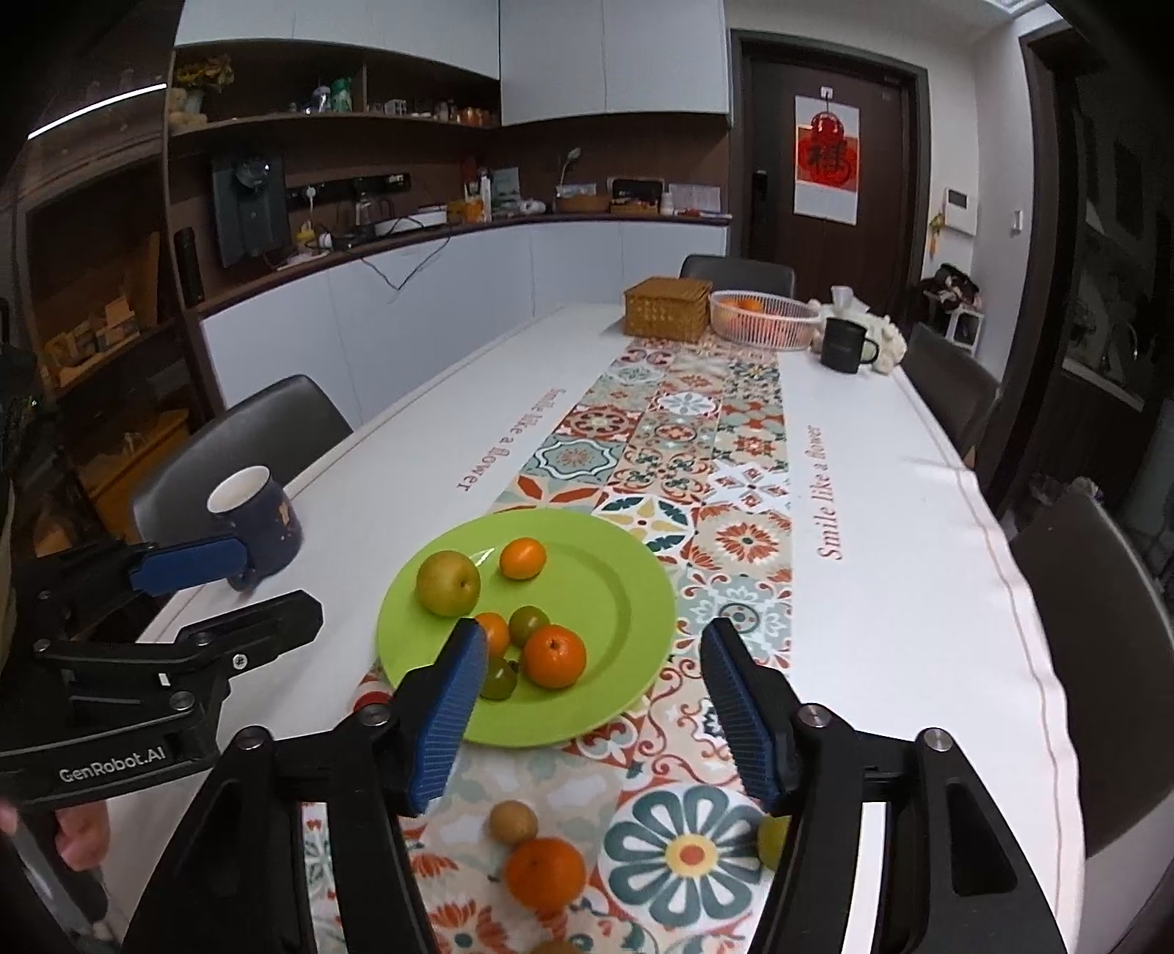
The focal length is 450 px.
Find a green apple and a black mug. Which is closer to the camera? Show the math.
Green apple: at (446, 581), depth ≈ 30.4 cm
Black mug: at (841, 352), depth ≈ 73.5 cm
Comparison: 30.4 < 73.5
Closer to the camera: green apple
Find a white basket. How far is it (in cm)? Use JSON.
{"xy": [780, 323], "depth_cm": 79.4}
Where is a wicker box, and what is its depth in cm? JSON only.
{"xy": [658, 306], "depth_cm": 83.7}
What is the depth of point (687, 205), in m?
1.725
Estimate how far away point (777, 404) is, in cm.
62.7
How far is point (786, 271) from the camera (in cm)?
116.4
